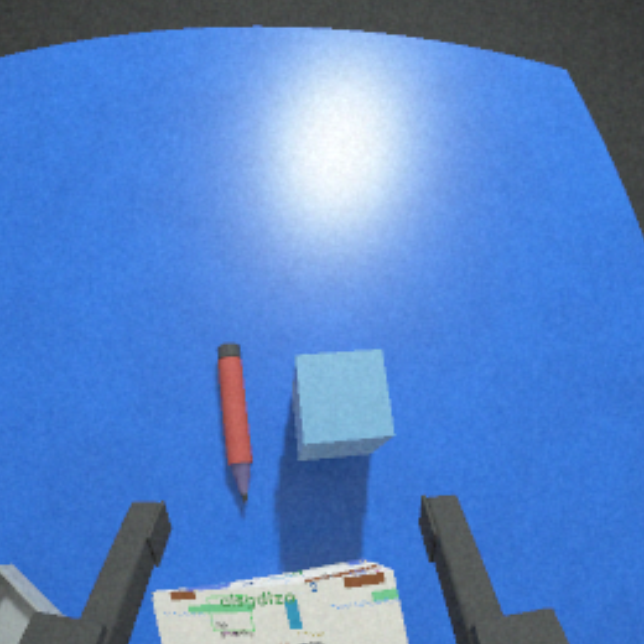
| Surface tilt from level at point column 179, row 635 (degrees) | 31 degrees |
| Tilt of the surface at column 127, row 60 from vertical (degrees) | 90 degrees |
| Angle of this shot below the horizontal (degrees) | 65 degrees |
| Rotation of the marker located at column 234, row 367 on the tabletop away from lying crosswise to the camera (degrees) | 82 degrees |
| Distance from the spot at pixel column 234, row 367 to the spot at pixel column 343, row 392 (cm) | 7.7 cm |
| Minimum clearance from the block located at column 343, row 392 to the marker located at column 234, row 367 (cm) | 2.6 cm |
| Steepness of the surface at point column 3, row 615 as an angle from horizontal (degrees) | 0 degrees |
